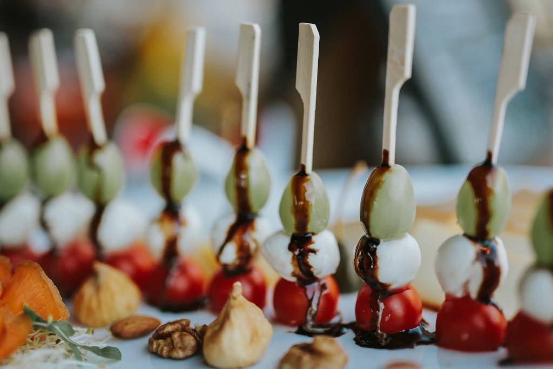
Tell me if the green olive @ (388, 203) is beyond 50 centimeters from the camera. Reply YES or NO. NO
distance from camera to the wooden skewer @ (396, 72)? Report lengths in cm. 29.0 centimeters
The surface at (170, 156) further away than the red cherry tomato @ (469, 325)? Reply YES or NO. YES
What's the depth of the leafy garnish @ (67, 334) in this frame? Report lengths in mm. 292 millimeters
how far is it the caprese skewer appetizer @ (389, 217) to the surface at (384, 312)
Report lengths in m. 0.037 meters
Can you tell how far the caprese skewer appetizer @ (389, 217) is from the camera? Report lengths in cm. 29.2 centimeters
